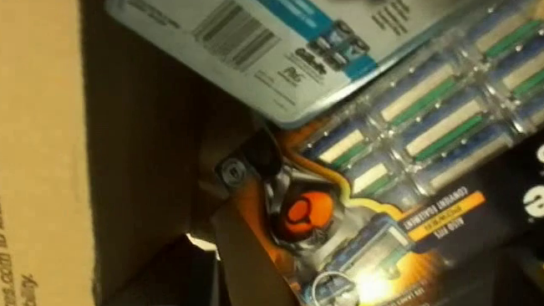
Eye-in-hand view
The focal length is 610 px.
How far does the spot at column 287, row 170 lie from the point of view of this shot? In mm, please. Maybe 284 millimetres.
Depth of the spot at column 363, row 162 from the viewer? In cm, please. The camera is 27.1 centimetres from the spot at column 363, row 162.
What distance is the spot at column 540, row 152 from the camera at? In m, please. 0.241 metres.
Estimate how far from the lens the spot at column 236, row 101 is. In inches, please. About 14.5 inches.
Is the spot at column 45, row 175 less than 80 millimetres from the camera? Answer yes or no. No.
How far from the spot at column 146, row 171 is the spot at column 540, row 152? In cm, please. It comes to 18.4 centimetres.
